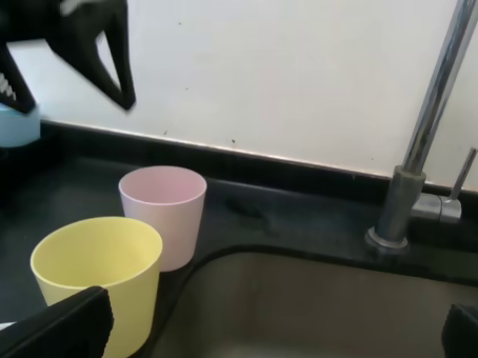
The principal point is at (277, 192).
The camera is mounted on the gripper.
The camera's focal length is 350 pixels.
Q: where is the pink cup relative to the camera? answer as x, y, z in mm, using x forward, y left, z up.
A: (344, 113, 3)
Q: Estimate where the faucet is relative to the camera in 3D, returning x, y, z in mm with axes x forward, y left, z up.
A: (394, -151, -12)
